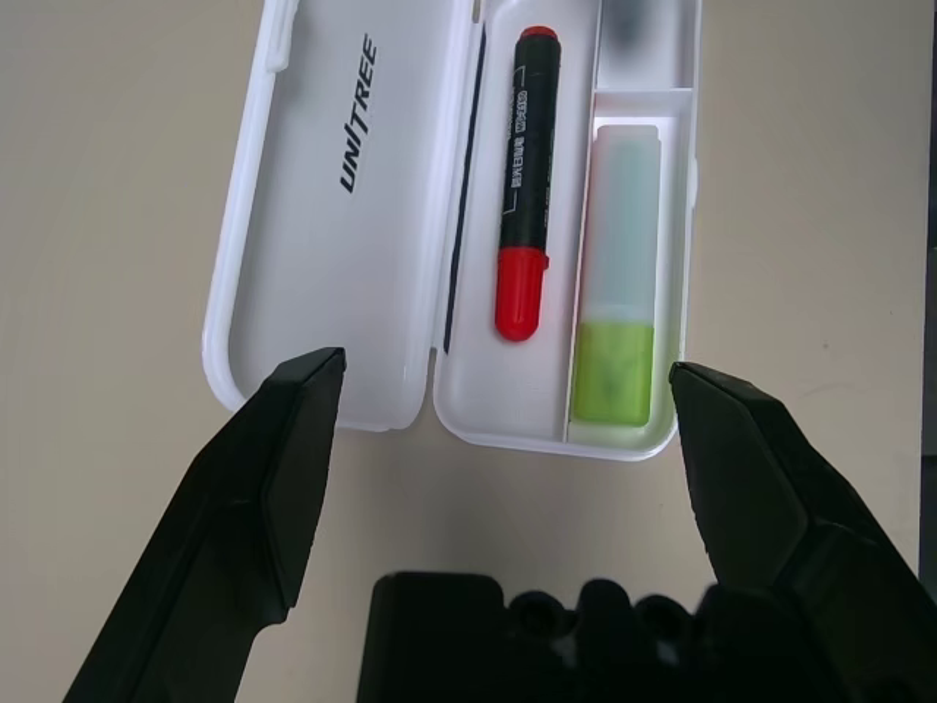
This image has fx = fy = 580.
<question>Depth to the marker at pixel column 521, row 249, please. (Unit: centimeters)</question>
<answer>Roughly 21.1 cm</answer>
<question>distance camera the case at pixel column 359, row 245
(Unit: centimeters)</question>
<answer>Roughly 18.9 cm</answer>
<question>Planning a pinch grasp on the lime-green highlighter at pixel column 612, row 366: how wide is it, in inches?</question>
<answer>Roughly 1.0 in</answer>
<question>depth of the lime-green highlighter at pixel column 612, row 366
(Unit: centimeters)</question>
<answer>Roughly 19.9 cm</answer>
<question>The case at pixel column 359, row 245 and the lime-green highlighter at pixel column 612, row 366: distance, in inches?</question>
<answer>Roughly 3.7 in</answer>
